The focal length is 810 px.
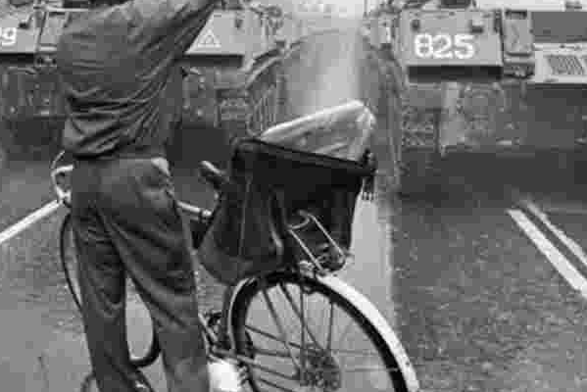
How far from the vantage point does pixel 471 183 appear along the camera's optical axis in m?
7.59

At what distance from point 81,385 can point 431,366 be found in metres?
1.58

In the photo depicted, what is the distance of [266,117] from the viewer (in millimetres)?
10879

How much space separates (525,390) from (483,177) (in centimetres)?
442

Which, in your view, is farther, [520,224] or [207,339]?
[520,224]

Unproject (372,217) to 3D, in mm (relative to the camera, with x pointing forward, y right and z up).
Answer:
(6500, 637, -168)

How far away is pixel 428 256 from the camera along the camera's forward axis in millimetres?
5439

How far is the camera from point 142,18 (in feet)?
8.84

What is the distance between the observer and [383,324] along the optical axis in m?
2.73

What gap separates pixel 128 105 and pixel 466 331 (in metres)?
2.25

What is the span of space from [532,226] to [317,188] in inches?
145

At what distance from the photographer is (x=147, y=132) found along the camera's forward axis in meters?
2.81

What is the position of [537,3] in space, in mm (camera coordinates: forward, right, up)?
(8770, 2671, 2109)

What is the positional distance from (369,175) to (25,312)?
254 centimetres

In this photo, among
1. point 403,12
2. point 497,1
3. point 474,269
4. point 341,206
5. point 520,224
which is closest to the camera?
point 341,206

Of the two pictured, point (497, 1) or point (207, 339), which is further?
point (497, 1)

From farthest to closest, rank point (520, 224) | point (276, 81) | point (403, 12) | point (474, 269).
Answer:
1. point (276, 81)
2. point (403, 12)
3. point (520, 224)
4. point (474, 269)

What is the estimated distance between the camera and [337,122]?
2793mm

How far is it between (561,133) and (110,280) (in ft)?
14.9

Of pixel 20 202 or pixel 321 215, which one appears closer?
pixel 321 215

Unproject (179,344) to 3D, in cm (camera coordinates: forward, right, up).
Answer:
(294, -41, -53)

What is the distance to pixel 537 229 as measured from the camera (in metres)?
6.00

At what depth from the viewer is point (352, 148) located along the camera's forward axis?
2.80m
